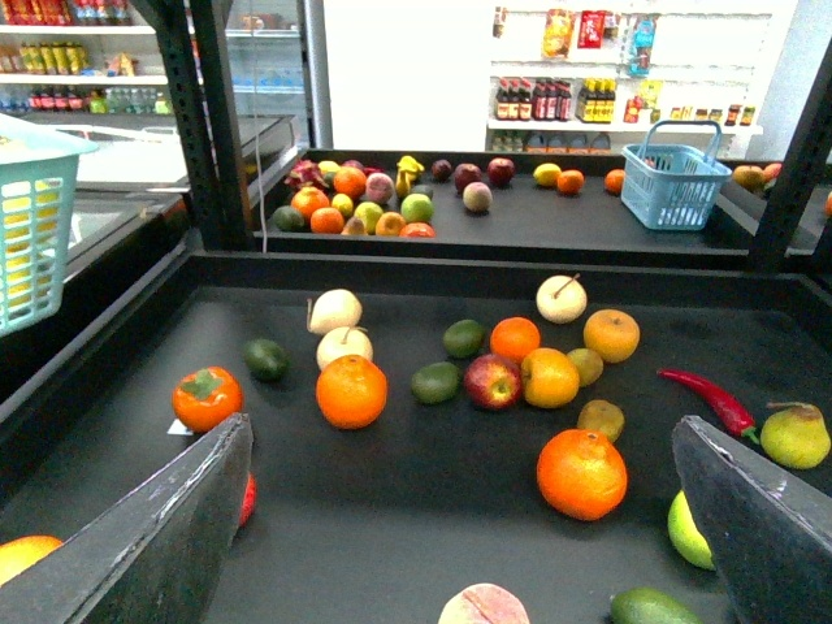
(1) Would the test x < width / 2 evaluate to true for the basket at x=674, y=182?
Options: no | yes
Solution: no
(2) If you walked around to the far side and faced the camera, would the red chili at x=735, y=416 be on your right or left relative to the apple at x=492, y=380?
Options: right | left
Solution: left
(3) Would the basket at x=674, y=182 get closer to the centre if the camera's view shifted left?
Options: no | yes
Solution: no
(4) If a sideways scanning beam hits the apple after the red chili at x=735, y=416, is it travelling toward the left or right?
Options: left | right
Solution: left
